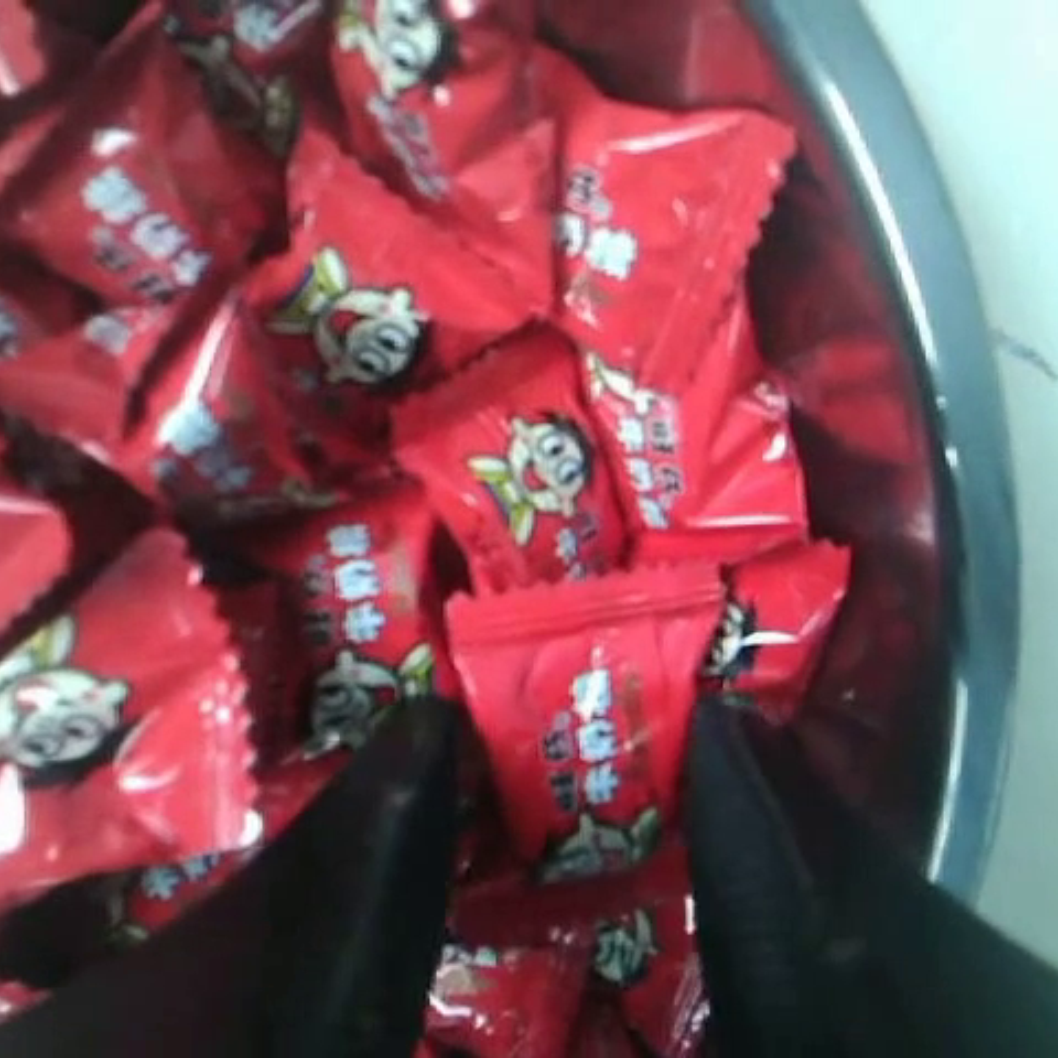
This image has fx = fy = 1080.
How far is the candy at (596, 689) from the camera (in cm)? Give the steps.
Real size ≈ 3.3 cm
Endpoints: (582, 583), (621, 870)
Apparent size = √((621 − 582)² + (870 − 583)²) = 290 px
Depth = focal length × real size ÷ apparent size = 1080 × 3.3 ÷ 290 = 12.3 cm
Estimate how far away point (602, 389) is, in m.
0.124
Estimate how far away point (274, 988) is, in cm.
6.5
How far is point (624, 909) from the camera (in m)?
0.133
